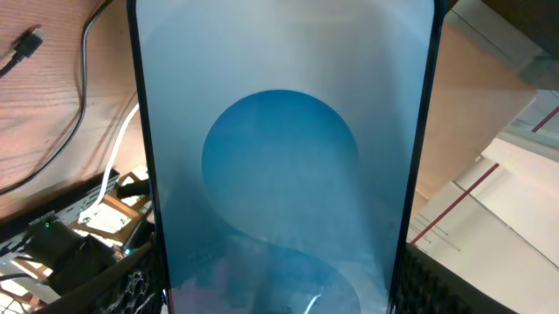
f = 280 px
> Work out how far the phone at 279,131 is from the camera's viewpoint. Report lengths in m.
About 0.077 m.
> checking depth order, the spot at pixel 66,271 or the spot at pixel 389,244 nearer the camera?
The spot at pixel 389,244.
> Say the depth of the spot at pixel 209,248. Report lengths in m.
About 0.087 m.
